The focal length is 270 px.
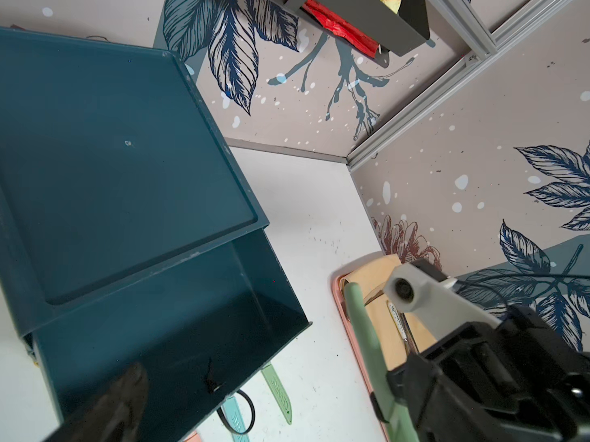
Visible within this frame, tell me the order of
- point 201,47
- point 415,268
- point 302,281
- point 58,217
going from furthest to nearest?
point 302,281
point 201,47
point 415,268
point 58,217

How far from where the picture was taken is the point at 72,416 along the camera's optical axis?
6.5 cm

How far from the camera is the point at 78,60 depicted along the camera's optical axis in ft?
0.687

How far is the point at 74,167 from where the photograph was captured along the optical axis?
17.8 centimetres

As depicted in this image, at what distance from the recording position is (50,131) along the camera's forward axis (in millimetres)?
176

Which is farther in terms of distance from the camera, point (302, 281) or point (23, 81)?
point (302, 281)

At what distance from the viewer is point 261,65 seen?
52.6 cm

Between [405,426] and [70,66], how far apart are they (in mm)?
324

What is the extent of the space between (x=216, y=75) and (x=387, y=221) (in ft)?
2.070

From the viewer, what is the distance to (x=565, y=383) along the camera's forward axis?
0.154m

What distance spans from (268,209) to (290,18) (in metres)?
0.330

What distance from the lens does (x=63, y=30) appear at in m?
0.348

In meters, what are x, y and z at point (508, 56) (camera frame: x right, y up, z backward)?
(0.480, 0.348, -0.646)

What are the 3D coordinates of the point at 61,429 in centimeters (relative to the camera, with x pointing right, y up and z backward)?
(-5.6, -4.7, -6.2)

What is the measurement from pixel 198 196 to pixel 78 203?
0.085 meters

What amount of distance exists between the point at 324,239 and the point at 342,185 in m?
0.218

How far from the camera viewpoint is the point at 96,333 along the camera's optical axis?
0.659ft

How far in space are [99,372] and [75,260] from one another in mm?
91

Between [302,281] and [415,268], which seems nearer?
[415,268]

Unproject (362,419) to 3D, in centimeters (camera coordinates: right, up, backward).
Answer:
(12.2, -34.2, -51.7)

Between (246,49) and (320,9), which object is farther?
(246,49)

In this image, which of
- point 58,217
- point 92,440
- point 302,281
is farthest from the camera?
point 302,281

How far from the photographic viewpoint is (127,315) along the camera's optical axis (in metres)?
0.219
